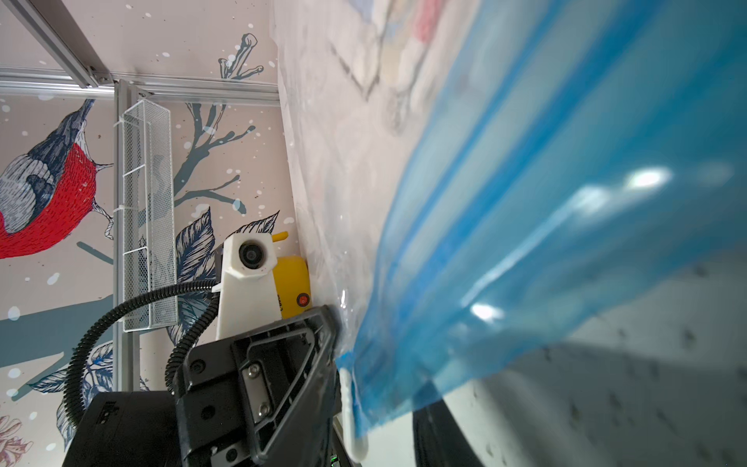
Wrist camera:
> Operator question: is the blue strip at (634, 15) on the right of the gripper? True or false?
True.
